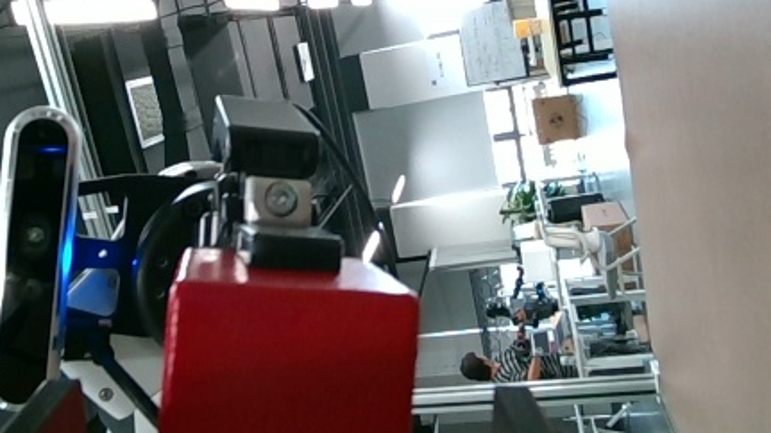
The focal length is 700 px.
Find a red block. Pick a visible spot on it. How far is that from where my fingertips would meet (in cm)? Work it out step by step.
Where the fingertips would meet: at (295, 400), depth ~ 16.4 cm
Red block: at (290, 364), depth ~ 15.4 cm
Ahead = object depth - fingertip depth = 15.4 - 16.4 = -1.0 cm
Right of the fingertips ~ 0.0 cm
Down from the fingertips ~ -1.2 cm
Distance = sqrt(ahead**2 + right**2 + down**2) = sqrt((-1.0)**2 + 0.0**2 + (-1.2)**2) = 1.6 cm
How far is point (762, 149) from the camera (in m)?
0.589
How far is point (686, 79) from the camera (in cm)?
81.4
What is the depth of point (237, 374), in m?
0.152
